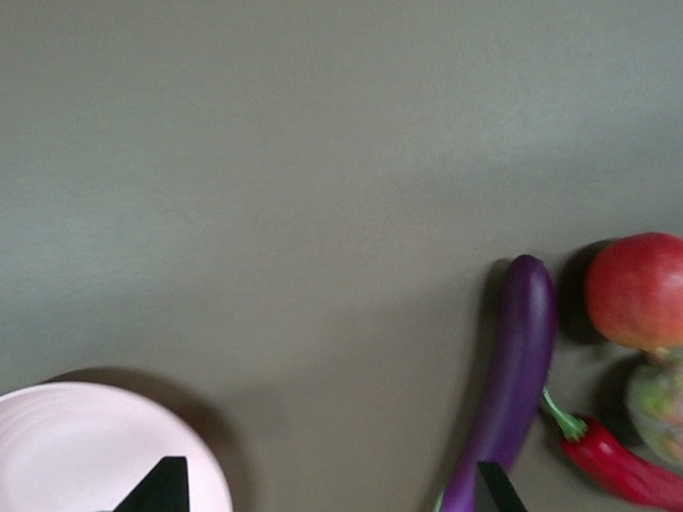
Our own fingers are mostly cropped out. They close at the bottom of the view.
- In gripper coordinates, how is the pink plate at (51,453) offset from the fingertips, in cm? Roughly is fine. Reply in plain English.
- The fingertips will meet the pink plate at (51,453) after a gripper-frame move of 20 centimeters to the left, 5 centimeters down and 16 centimeters forward.
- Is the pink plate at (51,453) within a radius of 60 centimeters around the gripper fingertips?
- yes
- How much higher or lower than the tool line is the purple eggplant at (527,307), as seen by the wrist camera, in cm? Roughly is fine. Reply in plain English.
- You need 5 centimeters up.
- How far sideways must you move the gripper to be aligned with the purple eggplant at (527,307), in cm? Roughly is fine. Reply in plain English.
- That's 11 centimeters to the right.
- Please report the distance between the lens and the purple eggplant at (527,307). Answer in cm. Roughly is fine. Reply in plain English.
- Maybe 31 centimeters.
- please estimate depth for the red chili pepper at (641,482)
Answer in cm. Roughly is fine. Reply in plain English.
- Roughly 34 centimeters.
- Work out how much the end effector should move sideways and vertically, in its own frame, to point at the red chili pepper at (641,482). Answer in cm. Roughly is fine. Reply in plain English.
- To center the red chili pepper at (641,482) on the tool axis, the gripper moves 21 centimeters to the right and 8 centimeters down.
